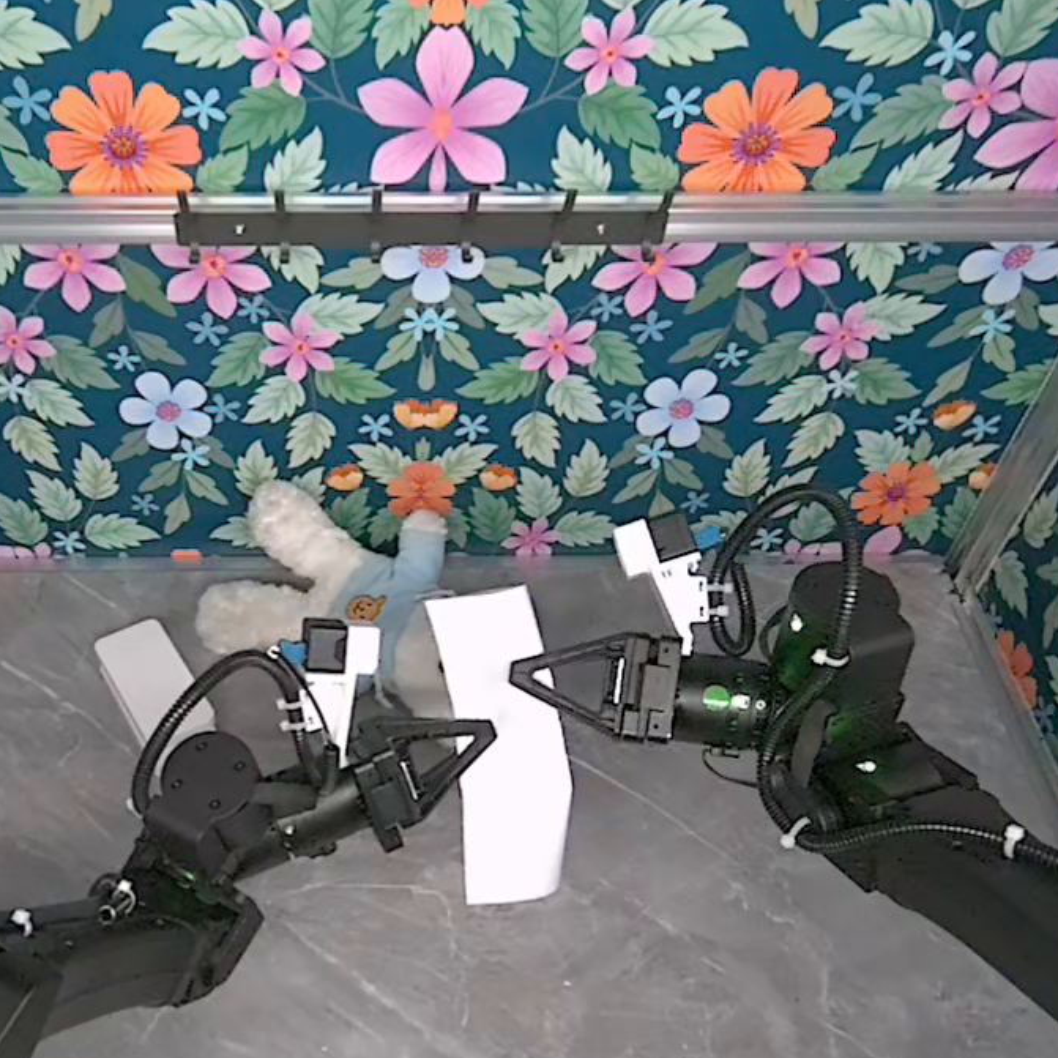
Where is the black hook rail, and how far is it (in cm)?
(281, 227), 93.5 cm
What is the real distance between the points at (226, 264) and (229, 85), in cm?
15.3
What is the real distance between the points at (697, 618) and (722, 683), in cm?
5.1
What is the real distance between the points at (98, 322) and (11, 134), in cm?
17.4
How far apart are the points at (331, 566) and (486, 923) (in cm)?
36.7
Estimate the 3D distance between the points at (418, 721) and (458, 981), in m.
0.29
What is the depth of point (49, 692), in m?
1.12
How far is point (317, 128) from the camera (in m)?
0.91
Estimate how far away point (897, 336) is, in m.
1.05
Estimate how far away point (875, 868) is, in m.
0.62
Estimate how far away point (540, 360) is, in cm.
107.9
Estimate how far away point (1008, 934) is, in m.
0.54
